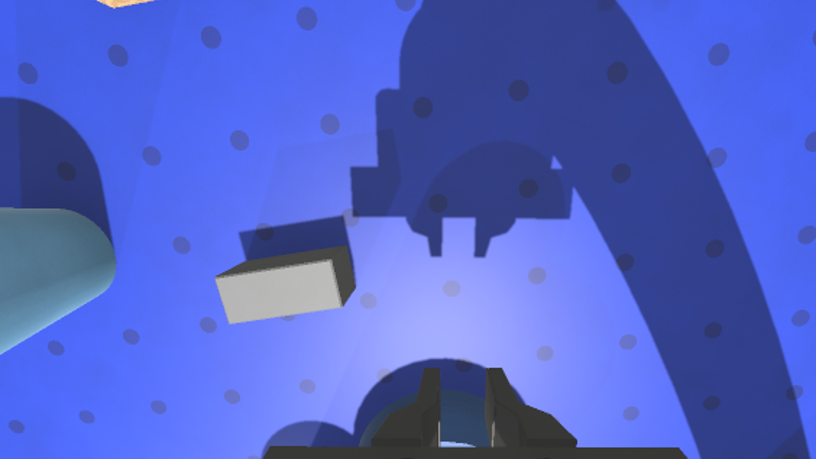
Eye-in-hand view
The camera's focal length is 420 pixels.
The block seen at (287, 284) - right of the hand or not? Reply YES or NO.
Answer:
NO
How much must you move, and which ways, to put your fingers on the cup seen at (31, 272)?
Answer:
left by 18.0 cm, then up by 3.5 cm, then forward by 3.5 cm
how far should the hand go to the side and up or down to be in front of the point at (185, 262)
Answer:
left by 14.7 cm, then up by 2.6 cm
